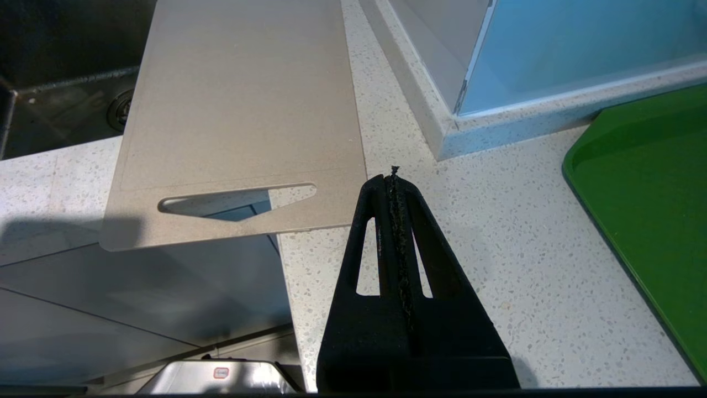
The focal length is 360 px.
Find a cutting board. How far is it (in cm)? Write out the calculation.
Position in the image: (237, 110)
Edge pixels: (127, 126), (355, 102)
Size in pixels = √((355 − 127)² + (126 − 102)²) = 229 px
Real size ≈ 25.8 cm
Depth = focal length × real size ÷ size in pixels = 360 × 25.8 ÷ 229 = 40.6 cm
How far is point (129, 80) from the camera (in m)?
0.74
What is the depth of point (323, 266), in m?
0.32
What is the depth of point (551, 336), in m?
0.29
